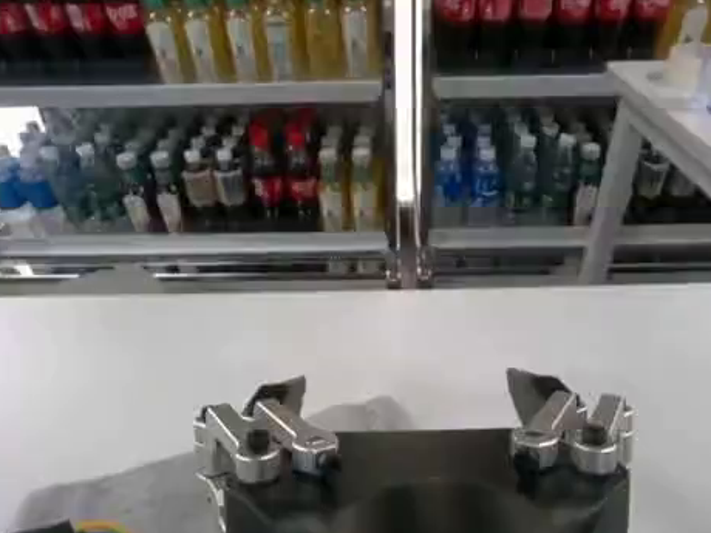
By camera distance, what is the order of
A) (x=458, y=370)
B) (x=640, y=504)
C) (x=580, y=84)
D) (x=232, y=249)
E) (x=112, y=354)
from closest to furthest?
(x=640, y=504)
(x=458, y=370)
(x=112, y=354)
(x=580, y=84)
(x=232, y=249)

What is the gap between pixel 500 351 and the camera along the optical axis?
0.291 meters

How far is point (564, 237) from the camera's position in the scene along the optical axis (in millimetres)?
1085

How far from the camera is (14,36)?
999mm

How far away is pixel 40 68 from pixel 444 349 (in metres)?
1.077

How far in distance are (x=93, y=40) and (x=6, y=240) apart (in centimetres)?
51.5

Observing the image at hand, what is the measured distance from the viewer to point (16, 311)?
1.150 ft

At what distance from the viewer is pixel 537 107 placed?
3.815ft

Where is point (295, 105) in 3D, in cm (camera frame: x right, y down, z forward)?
(-13.5, -37.1, 120.5)

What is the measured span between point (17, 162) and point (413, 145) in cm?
86.9

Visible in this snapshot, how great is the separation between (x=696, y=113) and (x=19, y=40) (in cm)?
114.2

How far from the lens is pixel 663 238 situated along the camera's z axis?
105.5 cm

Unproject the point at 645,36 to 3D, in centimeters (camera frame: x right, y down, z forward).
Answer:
(53.9, -42.8, 91.2)

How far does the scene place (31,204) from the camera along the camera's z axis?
1.180m

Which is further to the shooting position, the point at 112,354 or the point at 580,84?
the point at 580,84

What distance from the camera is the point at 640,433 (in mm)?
240

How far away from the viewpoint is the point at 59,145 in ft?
3.738

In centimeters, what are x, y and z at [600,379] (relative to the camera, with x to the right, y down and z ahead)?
(13.5, 6.2, 26.9)

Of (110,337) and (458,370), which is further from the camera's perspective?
(110,337)

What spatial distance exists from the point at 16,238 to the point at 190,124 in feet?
1.526

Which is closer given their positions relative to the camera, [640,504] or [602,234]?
[640,504]

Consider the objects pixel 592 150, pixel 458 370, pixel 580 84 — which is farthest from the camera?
pixel 592 150

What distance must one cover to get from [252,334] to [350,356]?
0.063 meters
